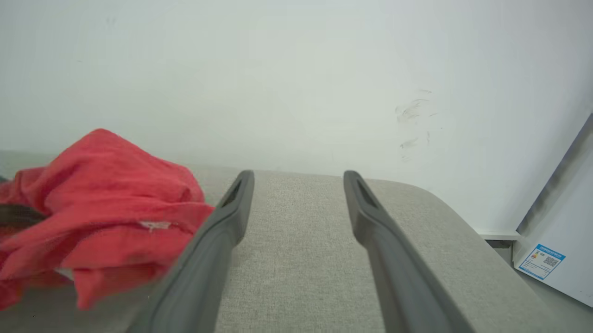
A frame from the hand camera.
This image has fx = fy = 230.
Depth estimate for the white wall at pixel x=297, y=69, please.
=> Looks like 54.5 centimetres.
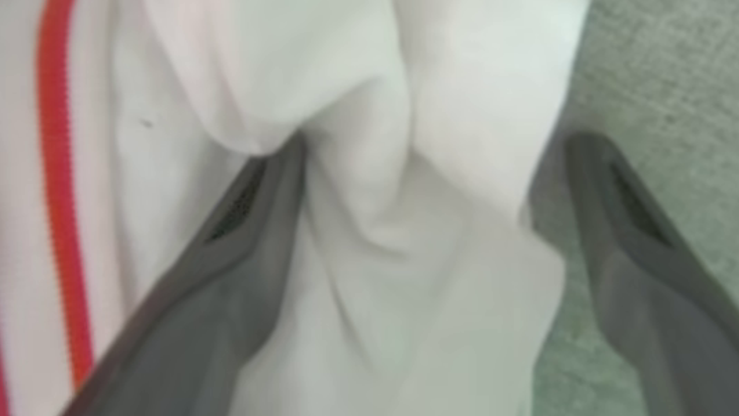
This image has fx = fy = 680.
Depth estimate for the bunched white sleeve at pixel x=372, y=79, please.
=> Looks like 8.6 centimetres.
